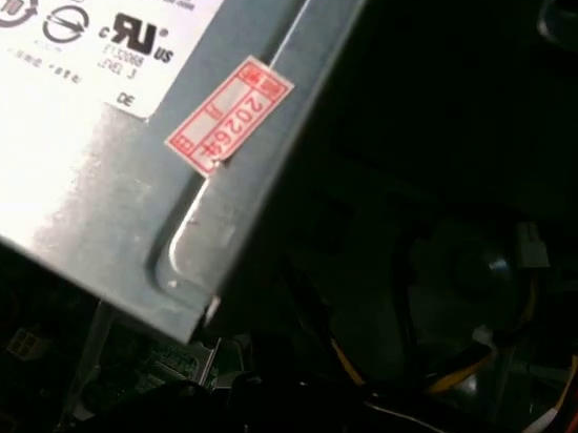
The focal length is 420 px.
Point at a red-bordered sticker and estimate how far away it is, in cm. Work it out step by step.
Pixel: (228, 117)
Edges: (187, 160), (272, 71)
Size in pixels = √((272 - 187)² + (160 - 71)²) = 123 px
Actual size ≈ 1.5 cm
Depth = focal length × actual size / size in pixels = 420 × 1.5 / 123 = 5.1 cm
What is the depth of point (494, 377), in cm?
17.3
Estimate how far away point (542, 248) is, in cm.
17.4
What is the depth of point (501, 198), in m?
0.173
